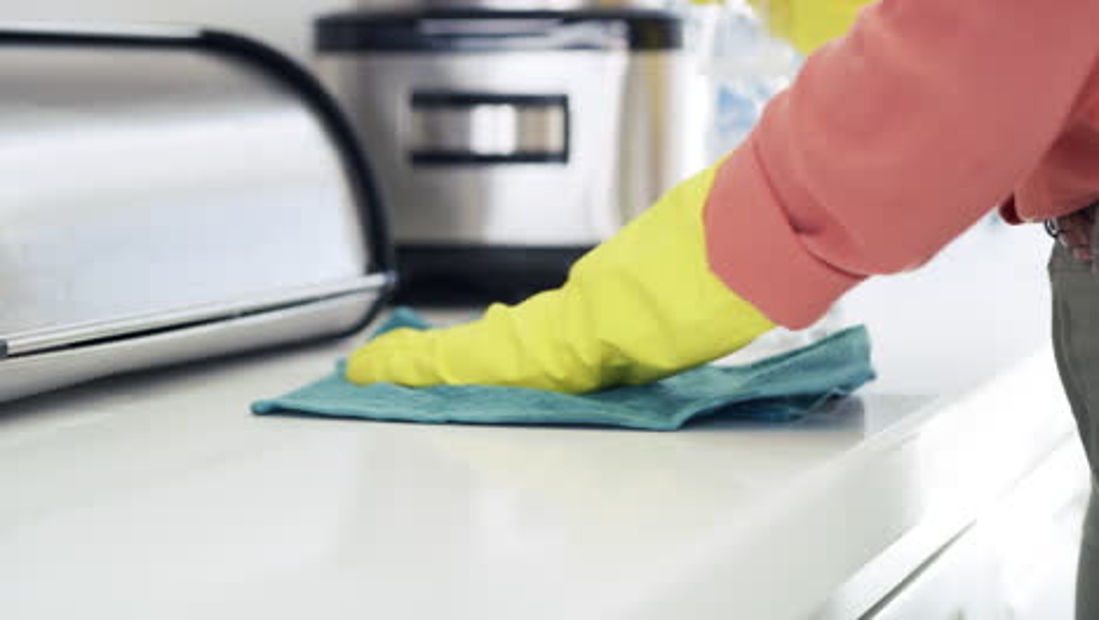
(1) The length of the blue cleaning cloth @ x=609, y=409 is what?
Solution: Approximately 0.35m.
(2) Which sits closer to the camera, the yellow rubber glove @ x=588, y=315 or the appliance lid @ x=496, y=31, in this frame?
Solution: The yellow rubber glove is the nearer one.
